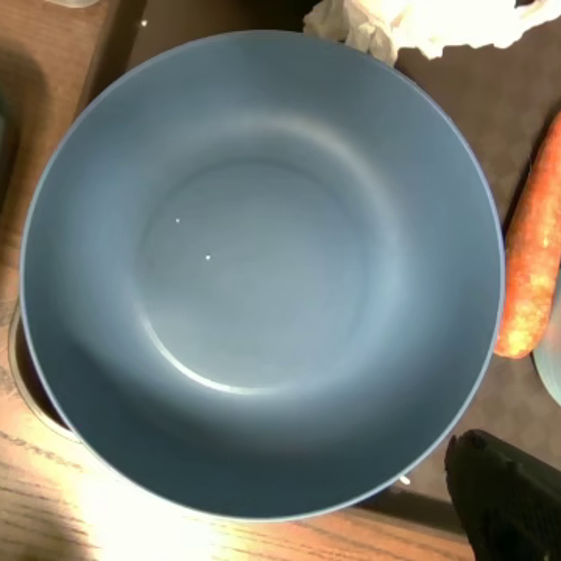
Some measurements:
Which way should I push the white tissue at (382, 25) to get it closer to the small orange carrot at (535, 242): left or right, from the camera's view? right
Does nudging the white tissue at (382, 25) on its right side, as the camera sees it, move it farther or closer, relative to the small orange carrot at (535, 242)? farther
